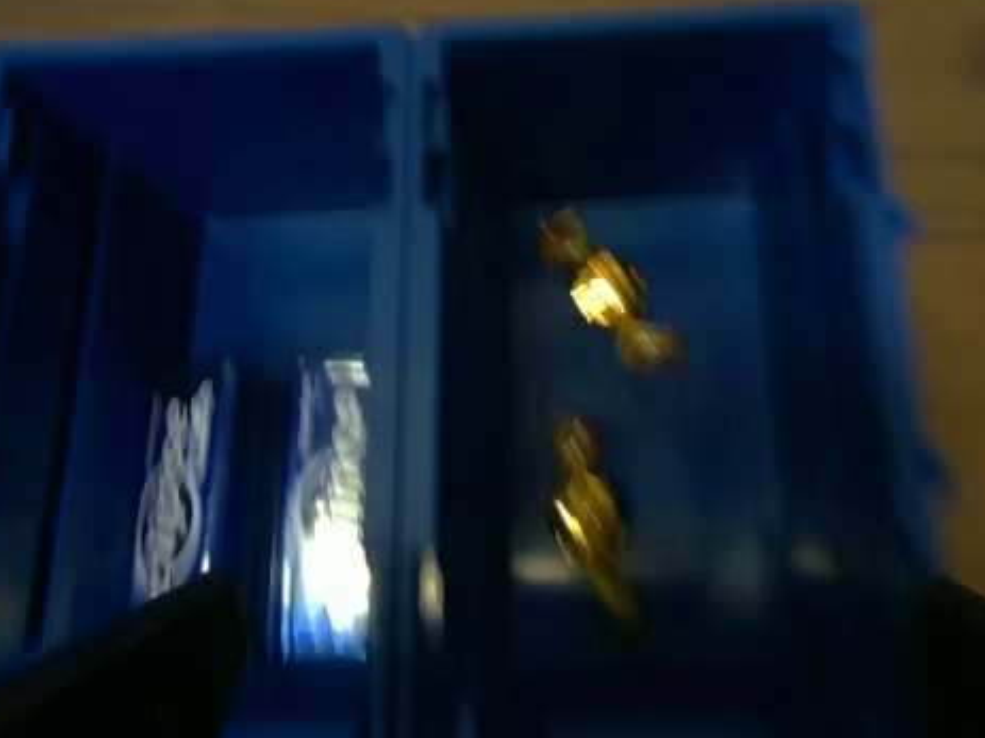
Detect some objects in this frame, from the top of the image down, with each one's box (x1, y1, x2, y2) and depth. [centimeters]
- blue plastic bin: [396, 4, 932, 736], 20.3 cm
- gold wrapped candy: [540, 208, 683, 370], 20.9 cm
- blue and white packet: [279, 357, 370, 661], 18.0 cm
- blue and white packet: [132, 362, 236, 606], 17.9 cm
- gold wrapped candy: [547, 417, 640, 625], 19.5 cm

